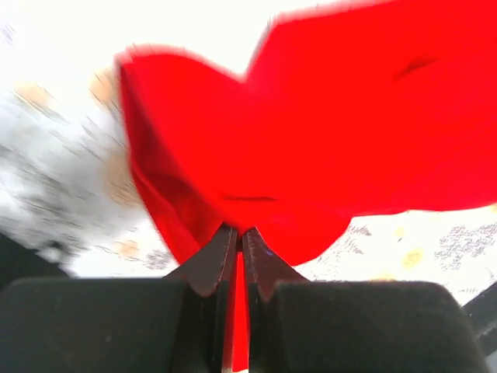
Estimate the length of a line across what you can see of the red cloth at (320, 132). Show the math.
True span ≈ 15.2 cm
Edges: (304, 15), (335, 238)
Span in the image = √((335 − 304)² + (238 − 15)²) = 225 px
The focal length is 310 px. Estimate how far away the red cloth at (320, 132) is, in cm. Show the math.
Depth = focal length × true span ÷ span in the image = 310 × 15.2 ÷ 225 = 20.9 cm
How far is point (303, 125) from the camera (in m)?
0.19
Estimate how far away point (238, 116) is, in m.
0.18
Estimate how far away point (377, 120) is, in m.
0.20
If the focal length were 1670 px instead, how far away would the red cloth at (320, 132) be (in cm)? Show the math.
Depth = focal length × true span ÷ span in the image = 1670 × 15.2 ÷ 225 = 112.8 cm
